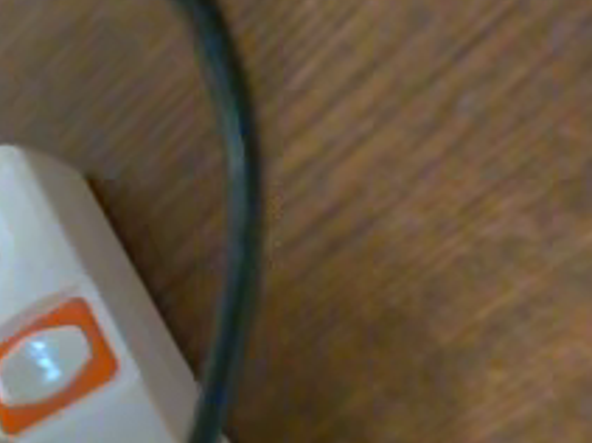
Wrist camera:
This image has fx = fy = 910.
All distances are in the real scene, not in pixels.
Measure pixel (175, 430) to pixel (542, 239), straight line. Roughly is fine. Tell me briefly.

That's roughly 6 cm.

Give me the range from the camera to pixel (12, 250). Roughly is fine. Tell me briefly.

Pixel (12, 250) sits about 15 cm away.

Say the depth of pixel (472, 438). Roughly is fine. Tell me briefly.

It's about 14 cm away.

What is the distance between the camera and pixel (498, 99)? Roughly is fine. Tell me briefly.

It's about 15 cm away.

